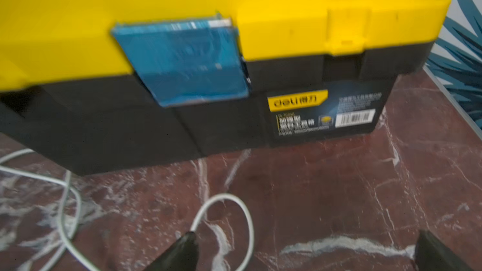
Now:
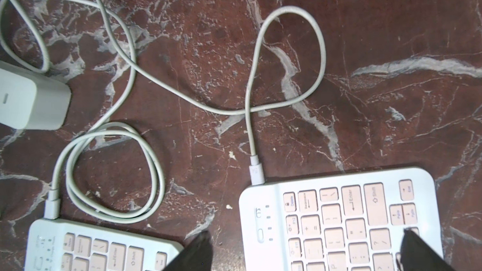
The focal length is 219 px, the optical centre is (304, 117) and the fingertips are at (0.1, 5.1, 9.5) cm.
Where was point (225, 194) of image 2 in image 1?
out of view
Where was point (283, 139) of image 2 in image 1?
out of view
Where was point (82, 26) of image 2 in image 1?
[37, 199]
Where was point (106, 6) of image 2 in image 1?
[72, 183]
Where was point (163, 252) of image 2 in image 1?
out of view
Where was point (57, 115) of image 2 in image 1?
out of view
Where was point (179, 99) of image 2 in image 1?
out of view
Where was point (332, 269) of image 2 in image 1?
out of view
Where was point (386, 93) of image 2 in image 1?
out of view
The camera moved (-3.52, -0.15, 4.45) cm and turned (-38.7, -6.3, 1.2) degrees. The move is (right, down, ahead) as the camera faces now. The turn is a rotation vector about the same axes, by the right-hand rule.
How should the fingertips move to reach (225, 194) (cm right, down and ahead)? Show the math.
Same point in image 1: out of view, so can't triangulate
Depth ≈ 18.4 cm
Right of the camera ≈ -6.7 cm
Down from the camera ≈ 6.1 cm
Offset = (right, down, depth) - fingertips = (-6.7, 6.1, 18.4) - (0.1, 5.1, 9.5) = (-6.8, 1.0, 8.9) cm
If I closed now, would that point be between the fingertips? no
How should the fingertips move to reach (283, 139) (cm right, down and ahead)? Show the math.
Same point in image 1: out of view, so can't triangulate
Depth ≈ 18.1 cm
Right of the camera = (x - centre x) * depth / focal length = (283 - 304) * 18.1 / 219 = -1.7 cm
Down from the camera = (y - centre y) * depth / focal length = (139 - 117) * 18.1 / 219 = 1.8 cm
Offset = (right, down, depth) - fingertips = (-1.7, 1.8, 18.1) - (0.1, 5.1, 9.5) = (-1.8, -3.3, 8.6) cm
If I closed now, would that point be between the fingertips? no
